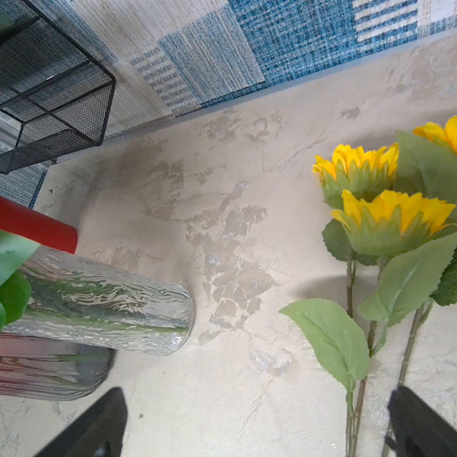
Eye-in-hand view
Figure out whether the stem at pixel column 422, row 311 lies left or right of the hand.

Looks like right.

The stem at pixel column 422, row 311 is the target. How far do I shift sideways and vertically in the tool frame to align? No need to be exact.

It's 14 cm right and 6 cm down in the gripper's frame.

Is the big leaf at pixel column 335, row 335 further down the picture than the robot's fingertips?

No.

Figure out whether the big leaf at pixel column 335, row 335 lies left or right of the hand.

Looks like right.

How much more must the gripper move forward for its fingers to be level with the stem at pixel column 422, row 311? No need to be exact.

Approx. 13 cm.

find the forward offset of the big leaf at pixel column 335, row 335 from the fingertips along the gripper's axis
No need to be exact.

12 cm.

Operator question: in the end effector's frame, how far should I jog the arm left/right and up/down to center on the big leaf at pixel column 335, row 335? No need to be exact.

You'd move 7 cm right and 8 cm down.

